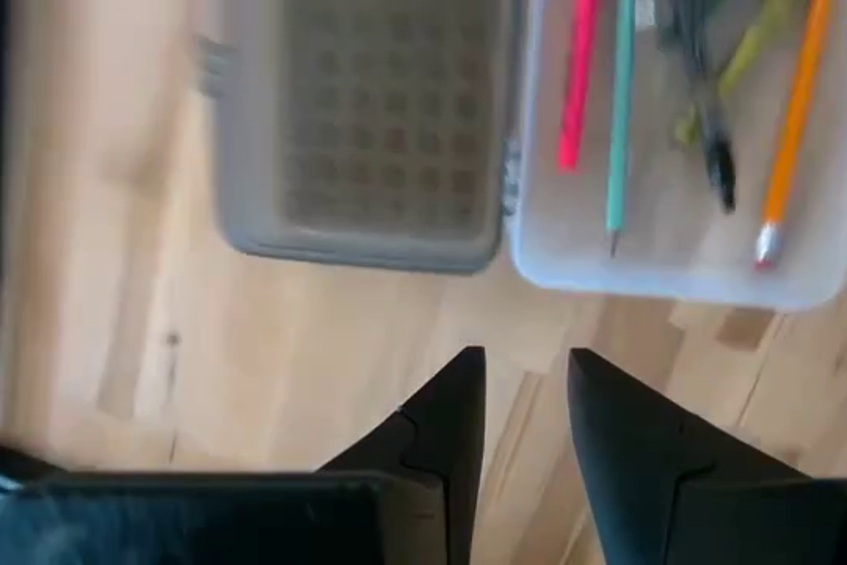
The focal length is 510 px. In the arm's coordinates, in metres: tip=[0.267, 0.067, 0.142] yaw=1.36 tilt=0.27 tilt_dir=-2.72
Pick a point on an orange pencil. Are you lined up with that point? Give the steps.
Orange pencil: at (791, 127)
Going straight down, the gripper lands at: (556, 288)
Gap right in the picture ≈ 0.097 m
Gap up in the picture ≈ 0.071 m
Picture right, in the arm's axes = (cos(yaw), sin(yaw)) = (cos(1.36), sin(1.36)) = (0.209, 0.978)
Picture up, in the arm's axes = (-sin(yaw), cos(yaw)) = (-0.978, 0.209)
Move = gap right × picture right + gap up × picture up = 0.097 × (0.209, 0.978) + 0.071 × (-0.978, 0.209) = (-0.049, 0.110) m
Target = tip + move = (0.267, 0.067) + (-0.049, 0.110) = (0.218, 0.177) m
Distance to move = √((-0.049)² + 0.110²) = 0.120 m
Lined up (within 0.02 m)? 0.120 ≥ 0.02, so no
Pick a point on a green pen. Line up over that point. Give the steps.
Green pen: at (620, 109)
Going straight down, the gripper lands at: (556, 288)
Gap right in the picture ≈ 0.027 m
Gap up in the picture ≈ 0.080 m
Picture right, in the arm's axes = (cos(yaw), sin(yaw)) = (cos(1.36), sin(1.36)) = (0.209, 0.978)
Picture up, in the arm's axes = (-sin(yaw), cos(yaw)) = (-0.978, 0.209)
Move = gap right × picture right + gap up × picture up = 0.027 × (0.209, 0.978) + 0.080 × (-0.978, 0.209) = (-0.073, 0.043) m
Target = tip + move = (0.267, 0.067) + (-0.073, 0.043) = (0.194, 0.110) m
Distance to move = √((-0.073)² + 0.043²) = 0.085 m
Already lined up (within 0.02 m)? 0.085 ≥ 0.02, so no
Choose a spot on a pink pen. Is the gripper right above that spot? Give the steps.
Pink pen: at (576, 79)
Going straight down, the gripper lands at: (556, 288)
Gap right in the picture ≈ 0.008 m
Gap up in the picture ≈ 0.093 m
Picture right, in the arm's axes = (cos(yaw), sin(yaw)) = (cos(1.36), sin(1.36)) = (0.209, 0.978)
Picture up, in the arm's axes = (-sin(yaw), cos(yaw)) = (-0.978, 0.209)
Move = gap right × picture right + gap up × picture up = 0.008 × (0.209, 0.978) + 0.093 × (-0.978, 0.209) = (-0.089, 0.027) m
Target = tip + move = (0.267, 0.067) + (-0.089, 0.027) = (0.178, 0.094) m
Distance to move = √((-0.089)² + 0.027²) = 0.093 m
Lined up (within 0.02 m)? 0.093 ≥ 0.02, so no
